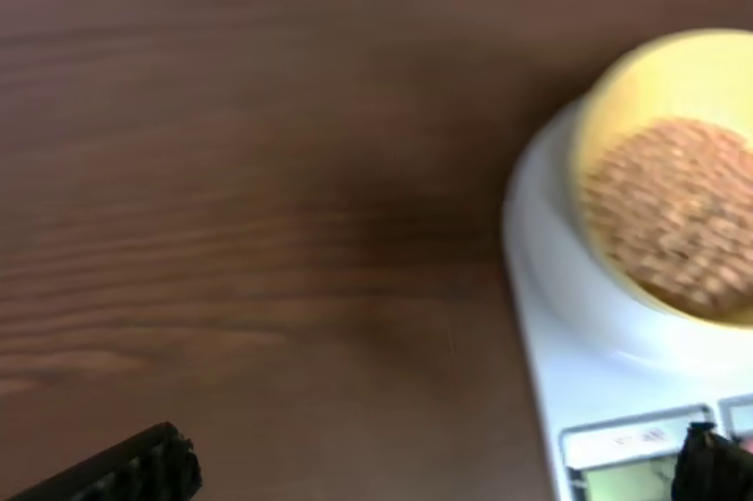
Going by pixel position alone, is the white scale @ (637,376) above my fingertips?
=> yes
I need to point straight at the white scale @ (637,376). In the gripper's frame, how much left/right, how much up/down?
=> right: 8.9 centimeters; down: 6.8 centimeters
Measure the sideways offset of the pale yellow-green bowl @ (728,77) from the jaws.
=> right: 11.9 centimeters
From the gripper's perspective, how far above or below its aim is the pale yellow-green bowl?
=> up: 5.6 centimeters
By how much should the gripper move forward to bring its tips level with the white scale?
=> 11.9 centimeters
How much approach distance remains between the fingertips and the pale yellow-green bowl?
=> 15.6 centimeters
